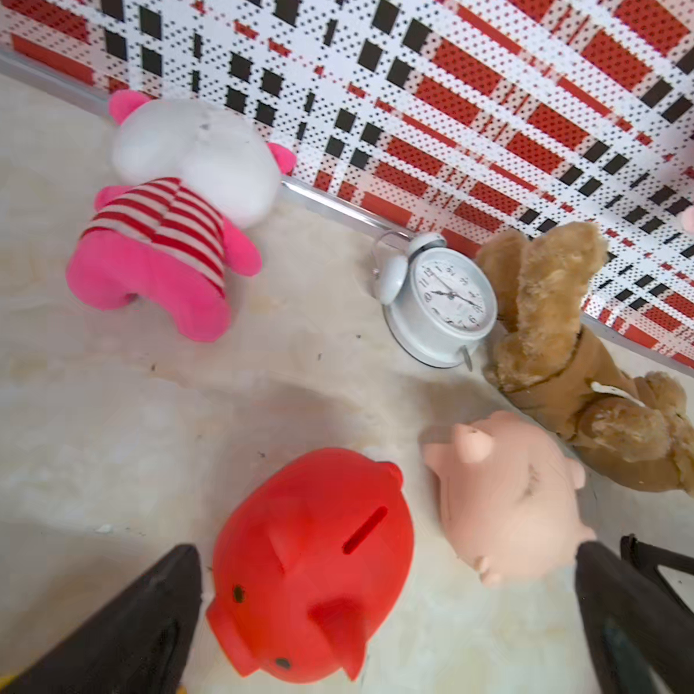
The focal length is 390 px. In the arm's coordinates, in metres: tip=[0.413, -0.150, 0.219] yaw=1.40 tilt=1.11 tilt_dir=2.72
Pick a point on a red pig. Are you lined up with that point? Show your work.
Red pig: pixel (316, 543)
Where the gripper would land if lowered straight down: (275, 589)
Offset right in the image ≈ 0.015 m
Offset up in the image ≈ 0.018 m
Image right, in the arm's axes = (cos(yaw), sin(yaw)) = (cos(1.40), sin(1.40)) = (0.170, 0.985)
Image up, in the arm's axes = (-sin(yaw), cos(yaw)) = (-0.985, 0.170)
Move = offset right · image right + offset up · image up = 0.015 · (0.170, 0.985) + 0.018 · (-0.985, 0.170) = (-0.015, 0.018) m
Target = tip + move = (0.413, -0.150) + (-0.015, 0.018) = (0.398, -0.132) m
Distance to move = √((-0.015)² + 0.018²) = 0.023 m
Lined up (within 0.02 m)? 0.023 ≥ 0.02, so no
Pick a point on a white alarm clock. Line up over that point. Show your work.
White alarm clock: pixel (435, 295)
Where the gripper would land if lowered straight down: (275, 589)
Offset right in the image ≈ 0.137 m
Offset up in the image ≈ 0.247 m
Image right, in the arm's axes = (cos(yaw), sin(yaw)) = (cos(1.40), sin(1.40)) = (0.170, 0.985)
Image up, in the arm's axes = (-sin(yaw), cos(yaw)) = (-0.985, 0.170)
Move = offset right · image right + offset up · image up = 0.137 · (0.170, 0.985) + 0.247 · (-0.985, 0.170) = (-0.220, 0.177) m
Target = tip + move = (0.413, -0.150) + (-0.220, 0.177) = (0.193, 0.027) m
Distance to move = √((-0.220)² + 0.177²) = 0.282 m
Lined up to begin with (within 0.02 m)? 0.282 ≥ 0.02, so no
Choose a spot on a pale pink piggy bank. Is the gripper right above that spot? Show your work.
Pale pink piggy bank: pixel (516, 531)
Where the gripper would land if lowered straight down: (275, 589)
Offset right in the image ≈ 0.161 m
Offset up in the image ≈ 0.035 m
Image right, in the arm's axes = (cos(yaw), sin(yaw)) = (cos(1.40), sin(1.40)) = (0.170, 0.985)
Image up, in the arm's axes = (-sin(yaw), cos(yaw)) = (-0.985, 0.170)
Move = offset right · image right + offset up · image up = 0.161 · (0.170, 0.985) + 0.035 · (-0.985, 0.170) = (-0.007, 0.165) m
Target = tip + move = (0.413, -0.150) + (-0.007, 0.165) = (0.406, 0.015) m
Distance to move = √((-0.007)² + 0.165²) = 0.165 m
Lined up (within 0.02 m)? 0.165 ≥ 0.02, so no
